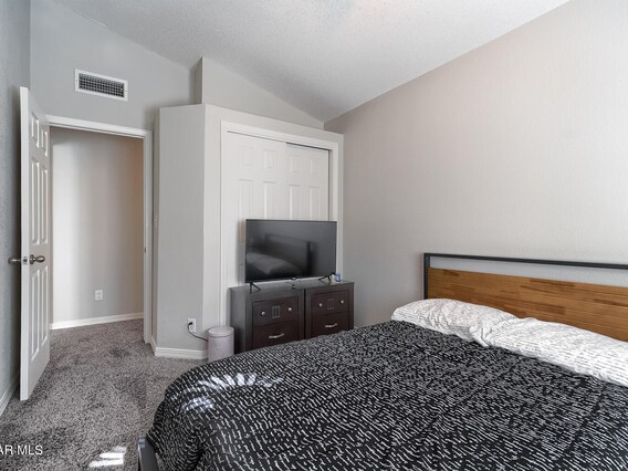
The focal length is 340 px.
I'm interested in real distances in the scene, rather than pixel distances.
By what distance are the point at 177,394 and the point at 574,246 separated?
221 centimetres

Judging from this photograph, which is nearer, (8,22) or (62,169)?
(8,22)

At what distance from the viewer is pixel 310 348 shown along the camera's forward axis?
171cm

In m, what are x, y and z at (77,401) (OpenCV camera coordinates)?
(-1.54, 1.09, 2.28)

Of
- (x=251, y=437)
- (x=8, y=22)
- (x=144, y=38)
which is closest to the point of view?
(x=251, y=437)

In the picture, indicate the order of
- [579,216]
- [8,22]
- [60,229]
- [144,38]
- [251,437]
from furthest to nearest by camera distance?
[60,229], [144,38], [8,22], [579,216], [251,437]

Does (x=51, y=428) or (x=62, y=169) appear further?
(x=62, y=169)

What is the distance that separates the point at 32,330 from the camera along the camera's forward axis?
2380mm

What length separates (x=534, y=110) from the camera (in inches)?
85.0

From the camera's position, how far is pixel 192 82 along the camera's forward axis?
3643mm

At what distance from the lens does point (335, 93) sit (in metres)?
3.45

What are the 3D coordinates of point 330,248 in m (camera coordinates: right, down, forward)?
(0.16, 0.13, 3.47)

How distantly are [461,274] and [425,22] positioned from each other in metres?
1.78

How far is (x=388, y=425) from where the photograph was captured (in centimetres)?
105

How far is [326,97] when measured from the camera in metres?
3.57

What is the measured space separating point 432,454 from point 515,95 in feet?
7.44

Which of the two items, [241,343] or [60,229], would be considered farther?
[60,229]

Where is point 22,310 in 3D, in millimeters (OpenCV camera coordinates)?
(-1817, 466, 2175)

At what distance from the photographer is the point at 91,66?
321 centimetres

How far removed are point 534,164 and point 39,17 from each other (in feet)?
13.6

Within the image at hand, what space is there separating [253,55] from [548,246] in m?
2.82

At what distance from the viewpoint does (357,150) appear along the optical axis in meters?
3.64

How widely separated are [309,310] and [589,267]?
2.10 m
